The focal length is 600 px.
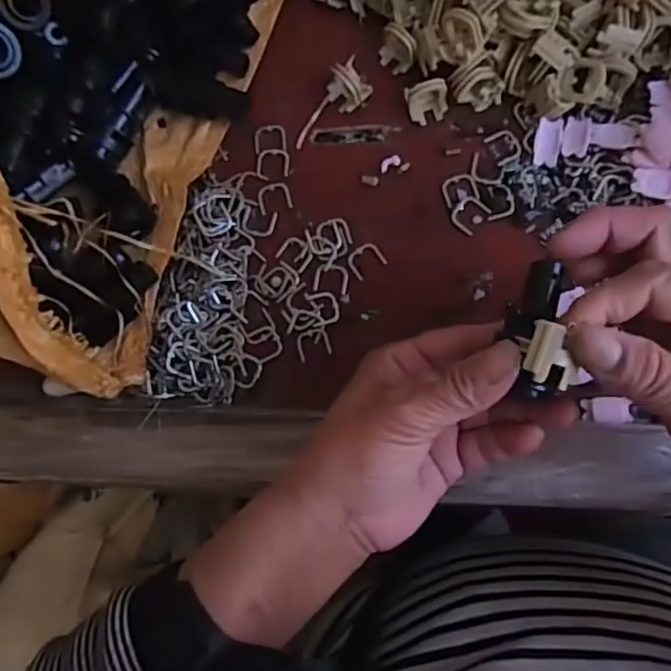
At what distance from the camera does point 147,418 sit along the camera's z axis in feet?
1.061

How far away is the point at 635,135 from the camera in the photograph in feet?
1.051

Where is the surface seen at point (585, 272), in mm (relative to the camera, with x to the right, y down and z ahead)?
(100, -25, 241)

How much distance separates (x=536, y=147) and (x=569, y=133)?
0.061 feet

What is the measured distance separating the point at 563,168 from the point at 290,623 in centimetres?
26.5

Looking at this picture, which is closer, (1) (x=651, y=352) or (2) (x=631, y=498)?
(1) (x=651, y=352)

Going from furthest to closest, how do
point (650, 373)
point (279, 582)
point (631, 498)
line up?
point (631, 498)
point (279, 582)
point (650, 373)

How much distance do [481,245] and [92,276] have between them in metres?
0.216

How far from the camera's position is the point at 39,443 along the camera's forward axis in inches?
13.18

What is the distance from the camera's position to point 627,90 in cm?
32.3

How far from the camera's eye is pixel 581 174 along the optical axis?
12.91 inches

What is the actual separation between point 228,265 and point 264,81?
0.113 meters

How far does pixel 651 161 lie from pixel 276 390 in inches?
9.13

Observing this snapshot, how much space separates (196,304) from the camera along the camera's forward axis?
33.8 centimetres

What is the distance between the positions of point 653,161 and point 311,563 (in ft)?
0.859

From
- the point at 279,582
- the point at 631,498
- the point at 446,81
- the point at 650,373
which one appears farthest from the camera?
the point at 446,81

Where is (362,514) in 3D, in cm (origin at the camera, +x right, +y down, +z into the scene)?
(1.1, 7.1, 23.9)

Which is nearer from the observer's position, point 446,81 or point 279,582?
point 279,582

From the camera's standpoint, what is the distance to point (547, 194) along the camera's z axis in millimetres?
329

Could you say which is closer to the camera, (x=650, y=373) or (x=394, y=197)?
(x=650, y=373)

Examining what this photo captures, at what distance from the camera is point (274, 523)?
0.777ft

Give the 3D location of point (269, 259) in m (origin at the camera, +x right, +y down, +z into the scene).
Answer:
(-0.038, -0.044, 0.344)

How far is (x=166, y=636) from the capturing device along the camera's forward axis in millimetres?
235
